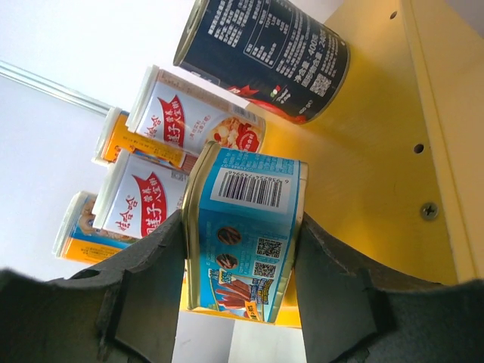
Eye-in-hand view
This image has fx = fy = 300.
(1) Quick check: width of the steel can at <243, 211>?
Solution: Looks like 48 millimeters.
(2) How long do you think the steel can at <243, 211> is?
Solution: Somewhere around 83 millimeters.
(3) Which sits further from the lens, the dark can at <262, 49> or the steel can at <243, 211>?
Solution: Probably the dark can.
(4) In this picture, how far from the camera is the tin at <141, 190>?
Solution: Somewhere near 216 millimeters.
